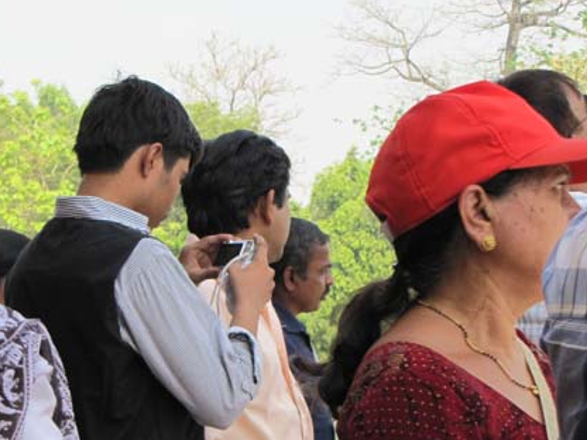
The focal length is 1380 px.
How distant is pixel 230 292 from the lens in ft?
13.0

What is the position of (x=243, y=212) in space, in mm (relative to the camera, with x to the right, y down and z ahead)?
(-176, -27, 4837)

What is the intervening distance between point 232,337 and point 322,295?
2.55 m

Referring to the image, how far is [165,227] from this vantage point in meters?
25.0

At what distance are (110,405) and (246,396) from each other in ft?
1.19

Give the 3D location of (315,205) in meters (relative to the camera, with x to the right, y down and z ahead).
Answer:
(0.37, -0.25, 23.40)

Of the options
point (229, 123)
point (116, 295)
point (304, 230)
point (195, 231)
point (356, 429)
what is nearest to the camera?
point (356, 429)

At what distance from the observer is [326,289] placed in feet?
20.8

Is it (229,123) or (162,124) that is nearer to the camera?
(162,124)

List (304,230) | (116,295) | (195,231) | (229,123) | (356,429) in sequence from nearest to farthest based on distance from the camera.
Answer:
(356,429) < (116,295) < (195,231) < (304,230) < (229,123)

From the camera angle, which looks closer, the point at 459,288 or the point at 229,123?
the point at 459,288

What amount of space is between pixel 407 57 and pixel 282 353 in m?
19.8

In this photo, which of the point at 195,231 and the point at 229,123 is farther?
the point at 229,123

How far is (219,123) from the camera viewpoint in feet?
90.7

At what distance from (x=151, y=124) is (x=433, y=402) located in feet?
5.85

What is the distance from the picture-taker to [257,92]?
28.8 metres

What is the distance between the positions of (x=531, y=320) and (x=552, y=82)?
2.92ft

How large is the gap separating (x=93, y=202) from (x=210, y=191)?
1146 millimetres

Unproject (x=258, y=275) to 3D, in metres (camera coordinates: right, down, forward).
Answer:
(-0.10, 0.16, 4.04)

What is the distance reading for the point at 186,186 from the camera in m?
5.00

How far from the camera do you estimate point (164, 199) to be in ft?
12.8

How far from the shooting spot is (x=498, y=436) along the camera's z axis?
2.35 m

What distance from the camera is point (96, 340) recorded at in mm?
3466
